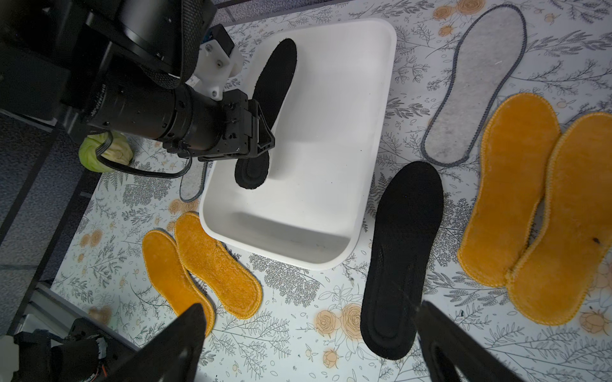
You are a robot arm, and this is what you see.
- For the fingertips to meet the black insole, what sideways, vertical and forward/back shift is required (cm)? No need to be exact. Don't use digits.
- five centimetres left; nine centimetres up; thirty-one centimetres forward
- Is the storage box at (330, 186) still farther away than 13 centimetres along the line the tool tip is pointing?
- yep
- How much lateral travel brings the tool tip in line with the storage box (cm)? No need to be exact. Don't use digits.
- three centimetres right
